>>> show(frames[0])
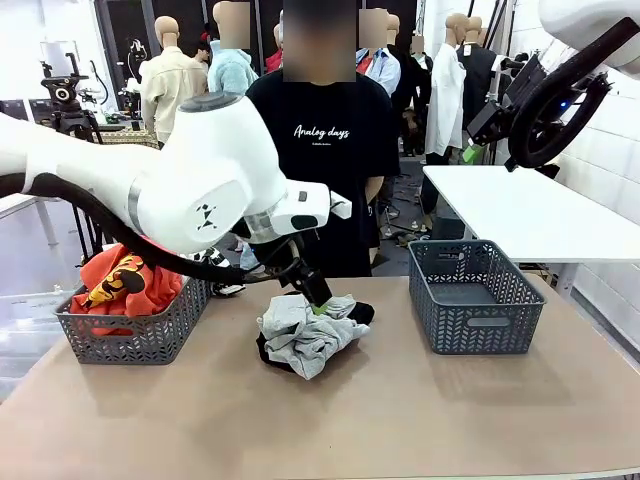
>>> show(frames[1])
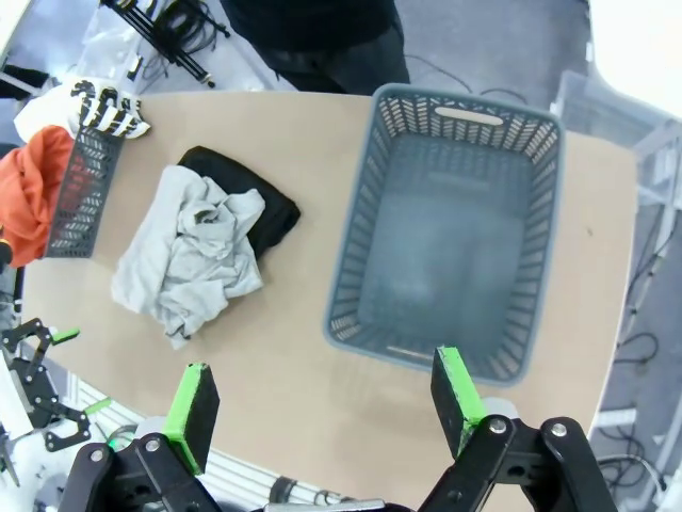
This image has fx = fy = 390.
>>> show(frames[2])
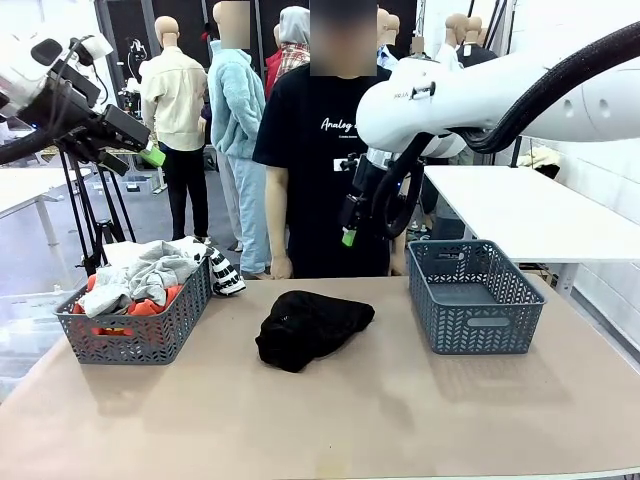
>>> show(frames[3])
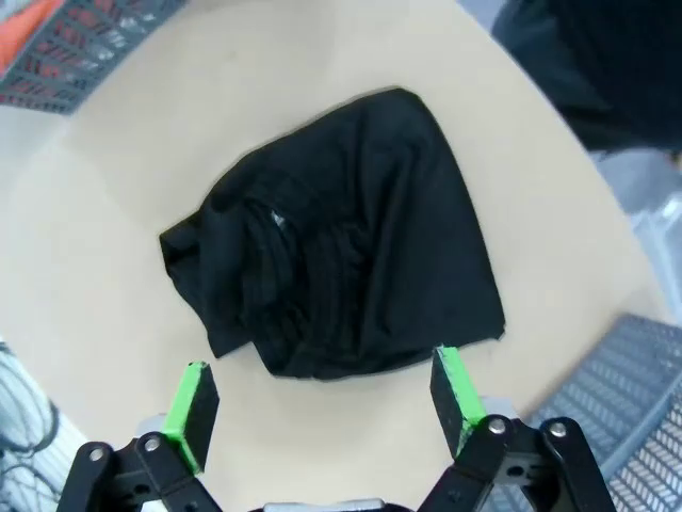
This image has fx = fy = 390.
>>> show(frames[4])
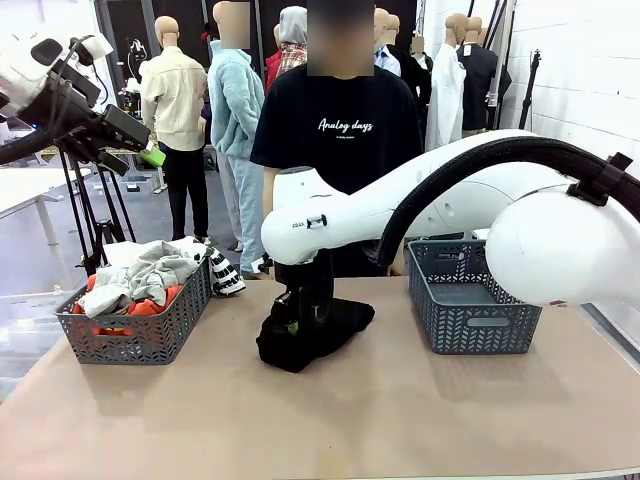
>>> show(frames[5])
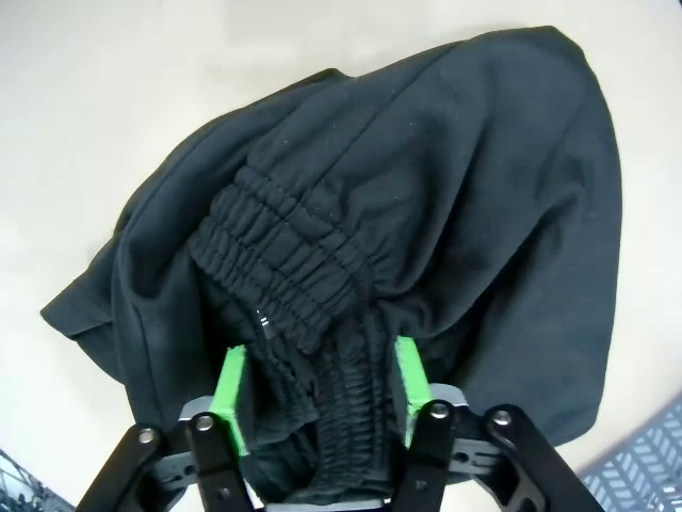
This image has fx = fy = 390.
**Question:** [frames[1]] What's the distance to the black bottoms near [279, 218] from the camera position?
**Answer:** 0.535 meters

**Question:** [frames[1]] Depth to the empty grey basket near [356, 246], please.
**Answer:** 0.463 meters

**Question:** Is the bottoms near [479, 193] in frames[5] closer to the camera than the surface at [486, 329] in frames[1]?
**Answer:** Yes

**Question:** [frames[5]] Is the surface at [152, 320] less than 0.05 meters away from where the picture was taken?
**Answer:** No

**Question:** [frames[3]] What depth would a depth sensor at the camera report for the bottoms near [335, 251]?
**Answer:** 0.281 meters

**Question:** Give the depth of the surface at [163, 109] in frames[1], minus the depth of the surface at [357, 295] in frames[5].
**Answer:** 0.514 meters

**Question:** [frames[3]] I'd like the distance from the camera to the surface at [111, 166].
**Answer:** 0.303 meters

